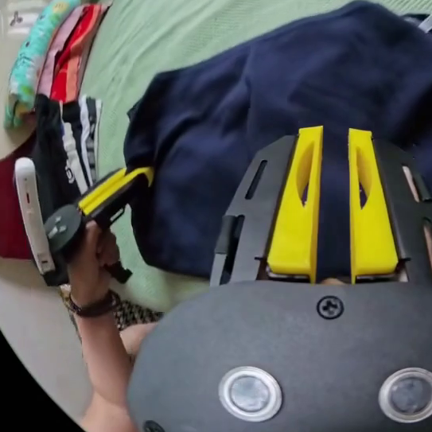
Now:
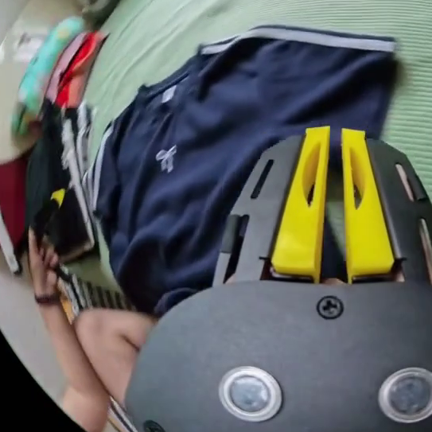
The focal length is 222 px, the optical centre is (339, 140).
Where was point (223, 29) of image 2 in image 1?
[281, 18]
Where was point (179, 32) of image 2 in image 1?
[211, 12]
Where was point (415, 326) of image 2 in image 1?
on the gripper
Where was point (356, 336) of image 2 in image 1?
on the gripper
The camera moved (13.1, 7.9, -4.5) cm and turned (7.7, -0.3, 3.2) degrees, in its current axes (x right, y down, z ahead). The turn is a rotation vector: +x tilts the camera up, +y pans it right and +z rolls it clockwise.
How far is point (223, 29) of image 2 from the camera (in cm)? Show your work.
Same point in image 1: (281, 18)
Lens distortion: too large to triangulate
Depth ≈ 37.4 cm
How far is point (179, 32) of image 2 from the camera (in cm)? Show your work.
Same point in image 1: (211, 12)
Lens distortion: too large to triangulate
Depth ≈ 41.8 cm
